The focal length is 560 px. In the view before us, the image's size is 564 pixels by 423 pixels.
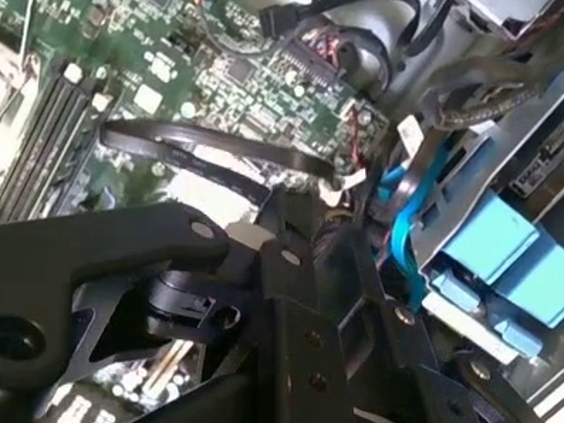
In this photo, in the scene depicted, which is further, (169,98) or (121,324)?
(169,98)

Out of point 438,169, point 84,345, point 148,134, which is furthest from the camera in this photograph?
point 438,169

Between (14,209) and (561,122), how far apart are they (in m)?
0.314

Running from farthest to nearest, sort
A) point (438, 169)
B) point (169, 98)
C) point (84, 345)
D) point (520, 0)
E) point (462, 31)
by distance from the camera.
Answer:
point (169, 98) > point (462, 31) > point (438, 169) > point (520, 0) > point (84, 345)

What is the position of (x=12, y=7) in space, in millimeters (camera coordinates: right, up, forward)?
(-152, 114, 328)

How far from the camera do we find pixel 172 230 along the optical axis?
0.103m

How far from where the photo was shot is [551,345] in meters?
0.217

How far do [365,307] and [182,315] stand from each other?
4.1 centimetres

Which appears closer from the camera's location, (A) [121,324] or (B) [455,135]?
(A) [121,324]

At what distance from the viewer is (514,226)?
193 mm

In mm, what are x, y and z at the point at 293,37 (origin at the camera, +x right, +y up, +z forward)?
(6, 93, 309)

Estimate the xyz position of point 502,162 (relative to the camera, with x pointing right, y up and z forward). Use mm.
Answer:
(78, 17, 199)

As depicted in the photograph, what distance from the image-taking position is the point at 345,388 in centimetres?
8.2

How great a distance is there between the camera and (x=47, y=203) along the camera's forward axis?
13.71 inches

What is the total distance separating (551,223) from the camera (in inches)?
10.76

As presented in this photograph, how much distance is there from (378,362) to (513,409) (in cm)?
2.7

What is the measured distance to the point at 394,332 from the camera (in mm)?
110

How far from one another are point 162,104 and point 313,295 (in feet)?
0.826

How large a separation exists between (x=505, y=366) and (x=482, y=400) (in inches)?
5.60

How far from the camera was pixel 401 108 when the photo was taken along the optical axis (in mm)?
326

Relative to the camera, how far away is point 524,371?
0.738 ft

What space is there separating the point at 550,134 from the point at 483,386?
0.118 metres

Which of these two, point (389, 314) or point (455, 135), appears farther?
point (455, 135)
